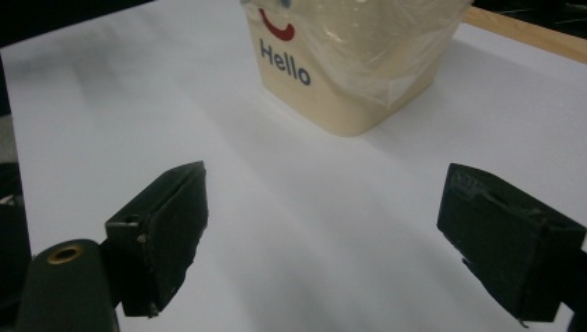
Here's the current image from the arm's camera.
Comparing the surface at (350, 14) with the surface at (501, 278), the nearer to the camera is the surface at (501, 278).
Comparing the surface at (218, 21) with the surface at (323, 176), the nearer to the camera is the surface at (323, 176).
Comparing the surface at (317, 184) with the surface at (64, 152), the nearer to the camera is the surface at (317, 184).
